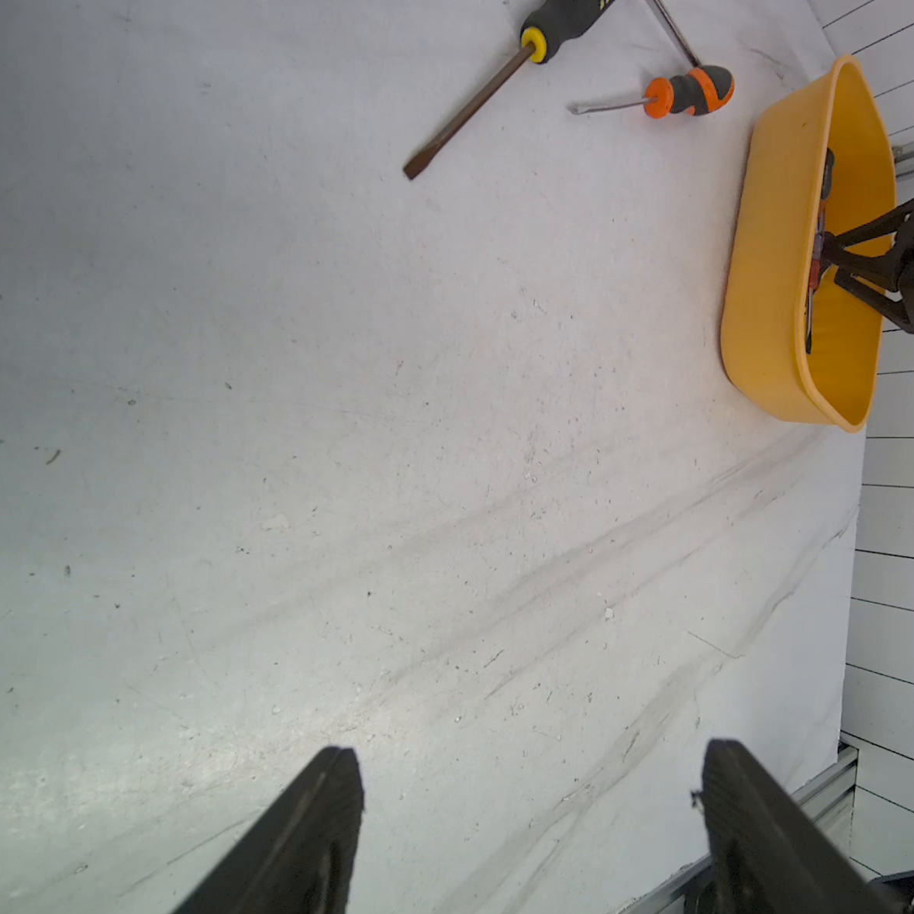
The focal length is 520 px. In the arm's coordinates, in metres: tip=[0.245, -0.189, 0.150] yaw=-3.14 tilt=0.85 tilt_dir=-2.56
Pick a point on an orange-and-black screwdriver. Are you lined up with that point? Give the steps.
Orange-and-black screwdriver: at (695, 91)
Going straight down, the gripper lands at: (264, 599)
Error right in the picture ≈ 0.251 m
Error up in the picture ≈ 0.258 m
Picture right, in the arm's axes = (cos(yaw), sin(yaw)) = (cos(-3.14), sin(-3.14)) = (-1.000, -0.002)
Picture up, in the arm's axes = (-sin(yaw), cos(yaw)) = (0.002, -1.000)
Move = error right × picture right + error up × picture up = 0.251 × (-1.000, -0.002) + 0.258 × (0.002, -1.000) = (-0.250, -0.259) m
Target = tip + move = (0.245, -0.189) + (-0.250, -0.259) = (-0.005, -0.448) m
Length of the move = √((-0.250)² + (-0.259)²) = 0.360 m
Lined up (within 0.02 m)? 0.360 ≥ 0.02, so no
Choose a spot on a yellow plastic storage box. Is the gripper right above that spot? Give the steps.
Yellow plastic storage box: at (804, 389)
Going straight down, the gripper lands at: (264, 599)
Error right in the picture ≈ 0.322 m
Error up in the picture ≈ 0.085 m
Picture right, in the arm's axes = (cos(yaw), sin(yaw)) = (cos(-3.14), sin(-3.14)) = (-1.000, -0.002)
Picture up, in the arm's axes = (-sin(yaw), cos(yaw)) = (0.002, -1.000)
Move = error right × picture right + error up × picture up = 0.322 × (-1.000, -0.002) + 0.085 × (0.002, -1.000) = (-0.322, -0.086) m
Target = tip + move = (0.245, -0.189) + (-0.322, -0.086) = (-0.077, -0.275) m
Length of the move = √((-0.322)² + (-0.086)²) = 0.333 m
Lined up (within 0.02 m)? 0.333 ≥ 0.02, so no
